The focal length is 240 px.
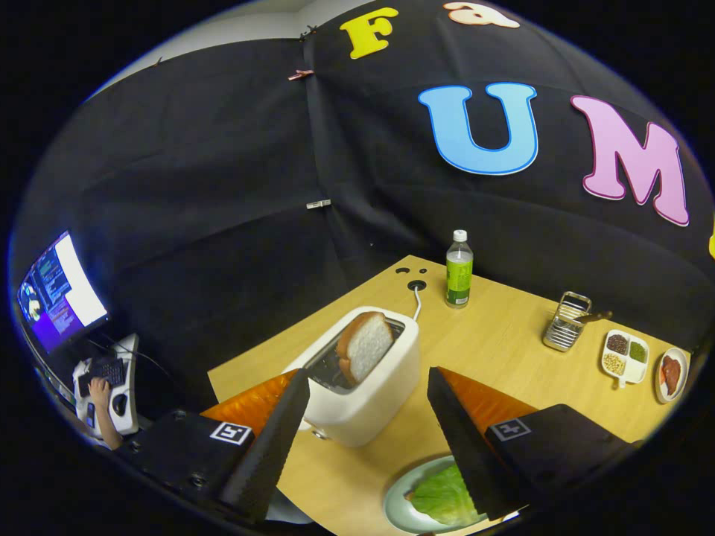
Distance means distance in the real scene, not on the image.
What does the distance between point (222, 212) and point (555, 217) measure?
1.022 metres

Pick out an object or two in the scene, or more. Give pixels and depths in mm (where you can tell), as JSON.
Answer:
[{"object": "desk", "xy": [506, 335], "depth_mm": 436}, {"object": "bottle", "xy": [459, 269], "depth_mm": 519}, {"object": "pale plate", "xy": [398, 496]}, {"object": "divided dish", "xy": [624, 356]}, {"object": "wire rack", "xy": [564, 321]}]

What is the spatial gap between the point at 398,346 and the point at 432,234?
0.601m

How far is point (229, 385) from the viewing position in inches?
17.21

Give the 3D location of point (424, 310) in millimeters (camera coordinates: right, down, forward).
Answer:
(164, 121, 580)

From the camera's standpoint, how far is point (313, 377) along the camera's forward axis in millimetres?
264

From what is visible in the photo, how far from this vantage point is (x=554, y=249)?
0.482 metres

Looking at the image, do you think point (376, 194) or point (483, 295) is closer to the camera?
point (483, 295)

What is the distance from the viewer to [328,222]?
1079 millimetres

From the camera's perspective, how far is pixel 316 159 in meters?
0.961

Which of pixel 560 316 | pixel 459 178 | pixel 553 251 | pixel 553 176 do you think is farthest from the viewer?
pixel 459 178

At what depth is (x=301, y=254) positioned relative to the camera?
3.355 ft

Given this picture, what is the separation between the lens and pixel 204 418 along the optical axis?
0.065 metres

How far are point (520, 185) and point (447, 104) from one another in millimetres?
323

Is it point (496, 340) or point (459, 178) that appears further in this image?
point (459, 178)

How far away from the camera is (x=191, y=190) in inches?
25.99

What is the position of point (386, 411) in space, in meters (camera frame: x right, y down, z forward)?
(0.038, 0.231, 0.286)

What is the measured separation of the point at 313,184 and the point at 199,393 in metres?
1.180
